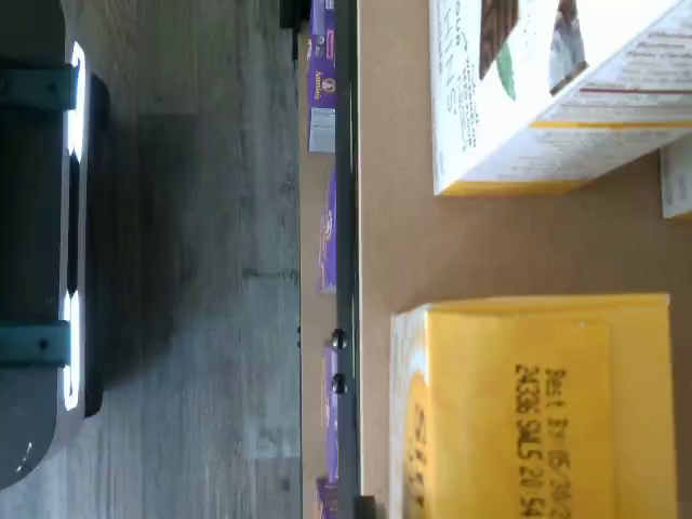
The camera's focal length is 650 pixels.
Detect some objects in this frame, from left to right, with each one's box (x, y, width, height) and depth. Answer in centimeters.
- purple box: [307, 0, 29, 154]; 72.6 cm
- purple box: [318, 169, 19, 125]; 76.2 cm
- purple box: [323, 347, 15, 135]; 74.6 cm
- white and yellow box: [429, 0, 263, 195]; 15.9 cm

